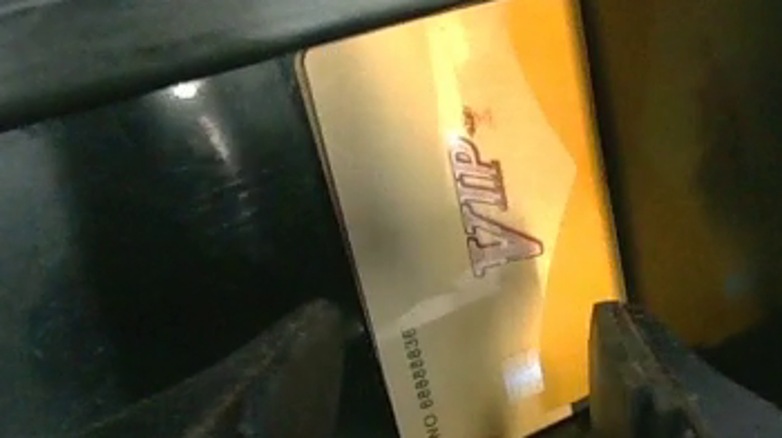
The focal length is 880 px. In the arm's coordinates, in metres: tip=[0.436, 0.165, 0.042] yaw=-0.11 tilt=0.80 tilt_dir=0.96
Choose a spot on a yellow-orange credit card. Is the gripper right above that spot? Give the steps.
Yellow-orange credit card: pixel (452, 115)
Spot straight below the gripper: (415, 281)
Error right in the picture: about 0.007 m
Error up in the picture: about 0.032 m
Picture right, in the arm's axes = (cos(yaw), sin(yaw)) = (cos(-0.11), sin(-0.11)) = (0.994, -0.110)
Picture up, in the arm's axes = (-sin(yaw), cos(yaw)) = (0.110, 0.994)
Move = error right * picture right + error up * picture up = 0.007 * (0.994, -0.110) + 0.032 * (0.110, 0.994) = (0.010, 0.031) m
Target = tip + move = (0.436, 0.165) + (0.010, 0.031) = (0.446, 0.196) m
Distance to move = sqrt(0.010^2 + 0.031^2) = 0.033 m
Lined up (within 0.02 m)? 0.033 >= 0.02, so no
